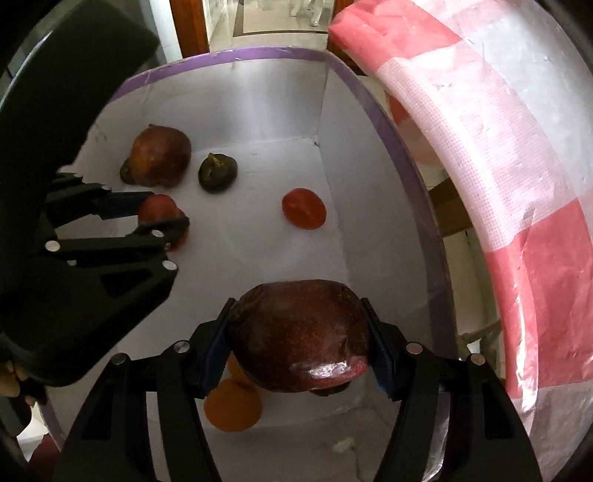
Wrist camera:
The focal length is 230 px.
> Tell me which of the surface at (192, 238) and the surface at (310, 403) is more distant from the lens.
The surface at (192, 238).
> What's the range from the camera to the surface at (287, 208)?
Approximately 7.6 in.
> How far back from the lens is the surface at (211, 180)?
Approximately 7.7 in.
